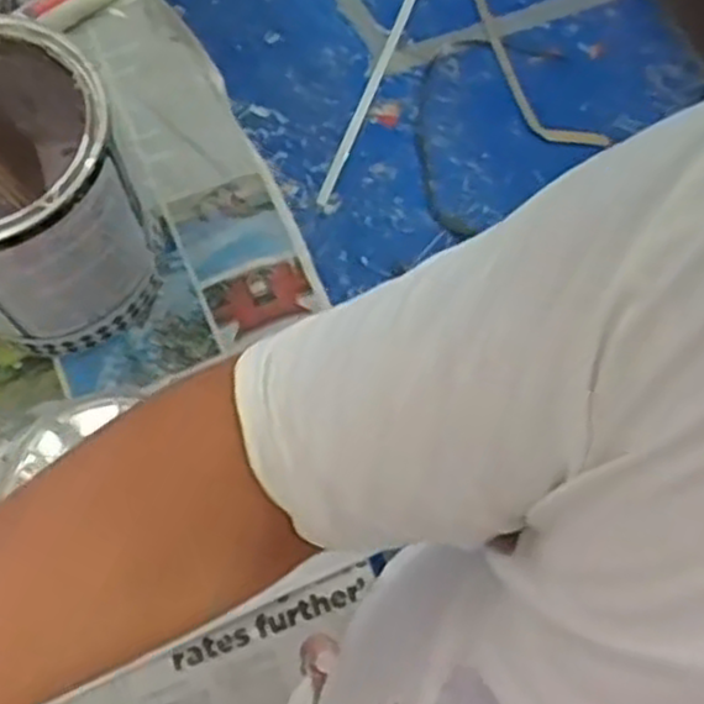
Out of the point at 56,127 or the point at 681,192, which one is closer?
the point at 681,192

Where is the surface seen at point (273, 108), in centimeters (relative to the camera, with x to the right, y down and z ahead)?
(-16.8, -52.2, 186.9)

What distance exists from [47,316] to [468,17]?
1.563m

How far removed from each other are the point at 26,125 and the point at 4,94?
0.031 metres

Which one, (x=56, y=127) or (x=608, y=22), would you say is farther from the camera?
(x=608, y=22)

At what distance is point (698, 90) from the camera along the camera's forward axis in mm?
1818

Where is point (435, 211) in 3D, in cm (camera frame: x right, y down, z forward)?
(16.3, -27.6, 173.7)

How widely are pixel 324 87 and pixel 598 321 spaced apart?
5.776 ft

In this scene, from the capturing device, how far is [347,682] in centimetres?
46.7

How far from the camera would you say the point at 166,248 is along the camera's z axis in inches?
28.82

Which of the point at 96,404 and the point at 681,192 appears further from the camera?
the point at 96,404

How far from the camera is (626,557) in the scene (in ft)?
0.759

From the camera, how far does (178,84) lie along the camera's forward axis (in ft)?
2.564

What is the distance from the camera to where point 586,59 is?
1.894 m

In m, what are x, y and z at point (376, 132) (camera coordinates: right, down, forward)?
(0.050, -0.455, 1.821)

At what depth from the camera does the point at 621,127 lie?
1811mm

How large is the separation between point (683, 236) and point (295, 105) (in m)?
1.756

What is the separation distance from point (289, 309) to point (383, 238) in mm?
1003

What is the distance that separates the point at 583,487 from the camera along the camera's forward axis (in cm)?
24.5

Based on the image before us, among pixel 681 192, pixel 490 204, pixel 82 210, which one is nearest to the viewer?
pixel 681 192

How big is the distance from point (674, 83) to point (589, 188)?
1.745 metres

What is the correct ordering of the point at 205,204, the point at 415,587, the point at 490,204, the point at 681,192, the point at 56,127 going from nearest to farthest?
1. the point at 681,192
2. the point at 415,587
3. the point at 56,127
4. the point at 205,204
5. the point at 490,204

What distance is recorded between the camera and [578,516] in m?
0.247
